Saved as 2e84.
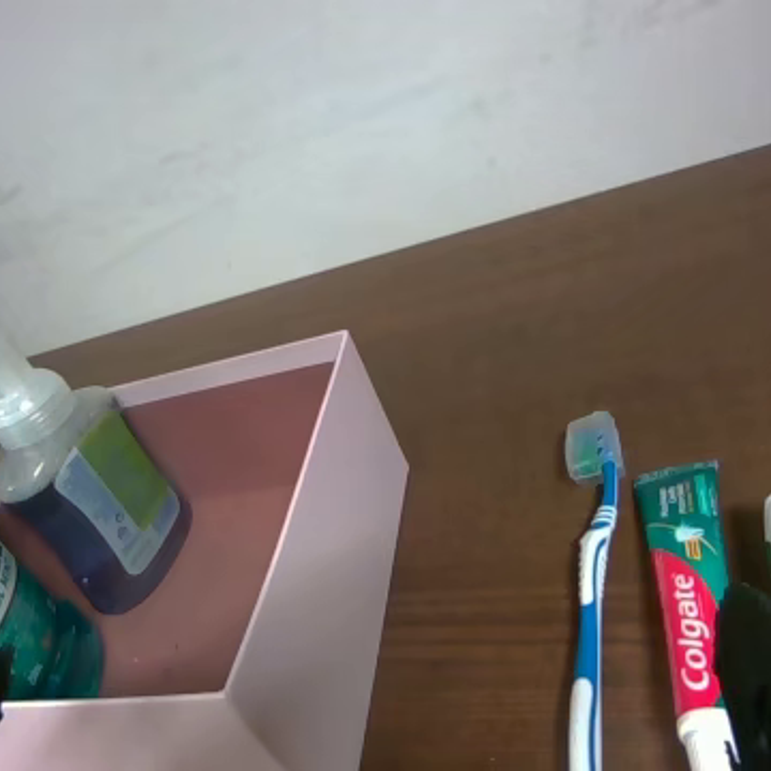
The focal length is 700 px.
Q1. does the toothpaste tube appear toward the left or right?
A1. right

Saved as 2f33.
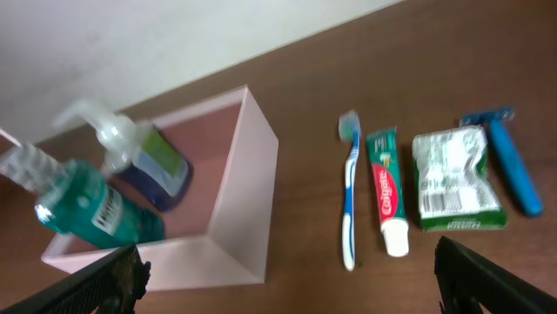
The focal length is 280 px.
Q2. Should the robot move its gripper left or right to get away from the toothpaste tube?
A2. left

